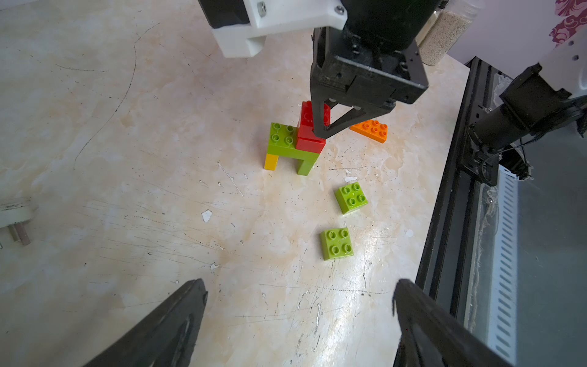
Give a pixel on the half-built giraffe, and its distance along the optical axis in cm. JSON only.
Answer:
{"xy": [306, 141], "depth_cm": 23.1}

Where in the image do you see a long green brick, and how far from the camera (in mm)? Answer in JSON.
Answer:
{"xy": [280, 142], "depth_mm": 242}

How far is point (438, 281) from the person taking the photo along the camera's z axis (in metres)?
0.27

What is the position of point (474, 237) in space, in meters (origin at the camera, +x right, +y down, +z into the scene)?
(0.270, 0.087, 0.307)

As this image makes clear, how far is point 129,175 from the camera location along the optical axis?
0.25m

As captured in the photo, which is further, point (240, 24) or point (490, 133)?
point (490, 133)

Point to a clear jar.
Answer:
(444, 35)

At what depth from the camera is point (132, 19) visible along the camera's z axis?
0.36 meters

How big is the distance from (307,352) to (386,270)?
131mm

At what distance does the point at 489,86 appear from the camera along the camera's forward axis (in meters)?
0.51

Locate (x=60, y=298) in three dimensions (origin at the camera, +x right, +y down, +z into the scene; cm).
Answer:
(-21.6, 10.6, 18.8)

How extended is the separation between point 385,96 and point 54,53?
1.498 ft

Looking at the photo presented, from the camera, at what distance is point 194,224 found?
0.24 meters

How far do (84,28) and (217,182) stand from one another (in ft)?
1.10

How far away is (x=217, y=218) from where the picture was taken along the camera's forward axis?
0.25 metres

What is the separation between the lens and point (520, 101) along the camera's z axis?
31.4 cm

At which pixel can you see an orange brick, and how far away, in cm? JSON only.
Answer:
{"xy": [370, 129], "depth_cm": 35.3}

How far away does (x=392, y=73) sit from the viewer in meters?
0.12

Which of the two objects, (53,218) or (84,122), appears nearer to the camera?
(53,218)

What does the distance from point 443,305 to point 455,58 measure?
656mm

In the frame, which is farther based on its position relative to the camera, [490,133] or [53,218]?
[490,133]
